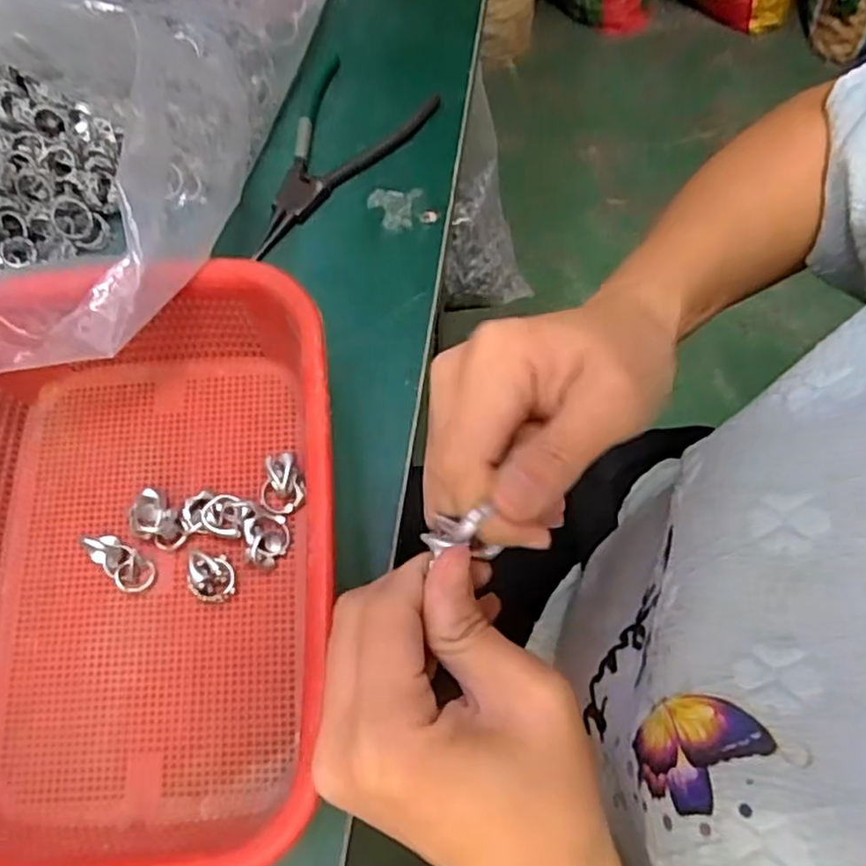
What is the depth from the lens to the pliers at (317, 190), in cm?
45.6
